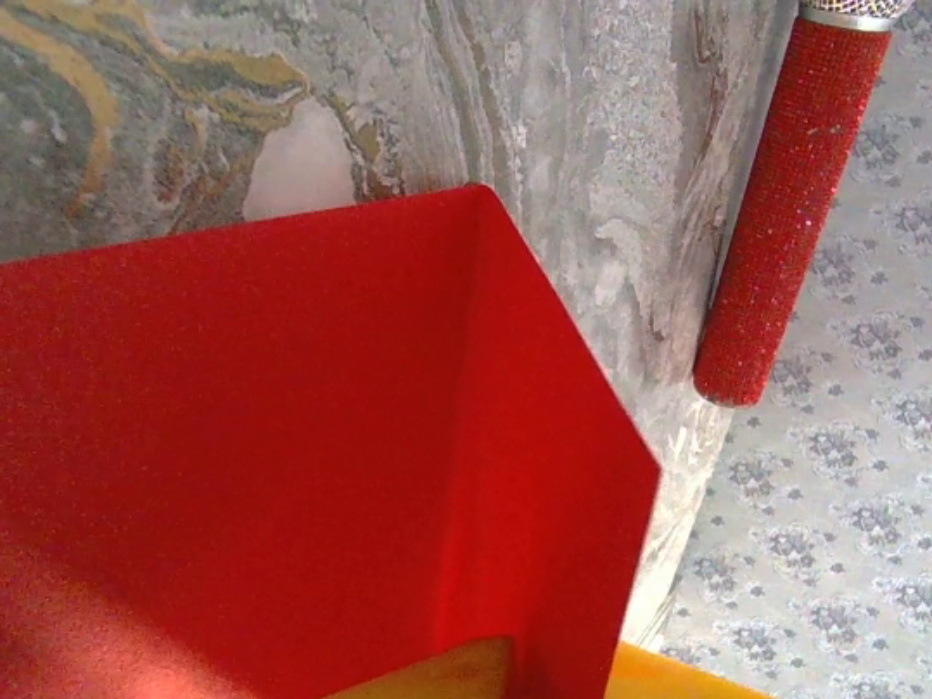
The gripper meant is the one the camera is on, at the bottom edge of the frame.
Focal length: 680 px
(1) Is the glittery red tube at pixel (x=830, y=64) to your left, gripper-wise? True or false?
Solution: false
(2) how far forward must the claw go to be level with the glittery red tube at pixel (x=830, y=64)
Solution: Around 23.9 cm forward.
